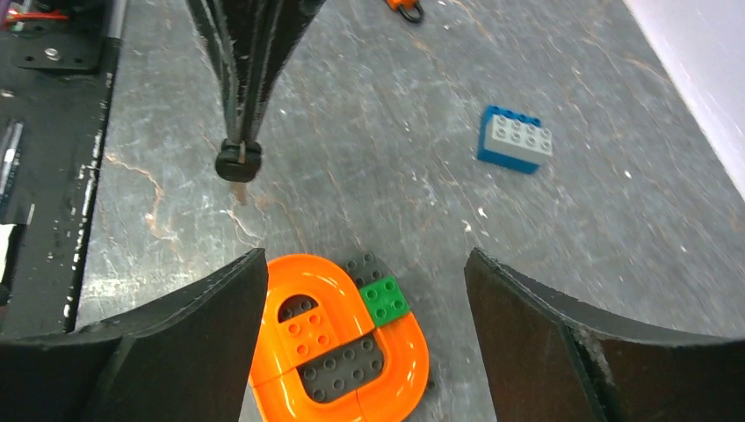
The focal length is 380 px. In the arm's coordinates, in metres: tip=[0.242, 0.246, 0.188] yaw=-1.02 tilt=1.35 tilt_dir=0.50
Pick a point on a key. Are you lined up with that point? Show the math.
Key: pixel (238, 162)
Spot straight below the gripper: (328, 321)
Offset right in the image ≈ -0.061 m
Offset up in the image ≈ 0.061 m
Image right, in the arm's axes = (cos(yaw), sin(yaw)) = (cos(-1.02), sin(-1.02)) = (0.523, -0.852)
Image up, in the arm's axes = (-sin(yaw), cos(yaw)) = (0.852, 0.523)
Move = offset right * image right + offset up * image up = -0.061 * (0.523, -0.852) + 0.061 * (0.852, 0.523) = (0.020, 0.084) m
New position = tip + move = (0.242, 0.246) + (0.020, 0.084) = (0.262, 0.330) m
Length of the move = sqrt(0.020^2 + 0.084^2) = 0.086 m
Lined up (within 0.02 m)? 0.086 >= 0.02, so no
